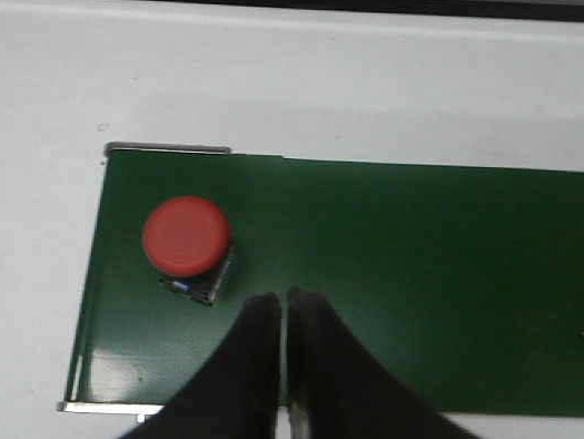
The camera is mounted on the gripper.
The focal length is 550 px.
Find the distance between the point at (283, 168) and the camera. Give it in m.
About 0.341 m

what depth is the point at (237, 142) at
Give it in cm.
About 41.9 cm

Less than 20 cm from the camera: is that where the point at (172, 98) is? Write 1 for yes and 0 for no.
0

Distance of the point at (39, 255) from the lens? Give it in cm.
About 38.6 cm

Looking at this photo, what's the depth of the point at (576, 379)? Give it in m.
About 0.312 m

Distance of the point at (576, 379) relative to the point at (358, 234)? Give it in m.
About 0.143 m

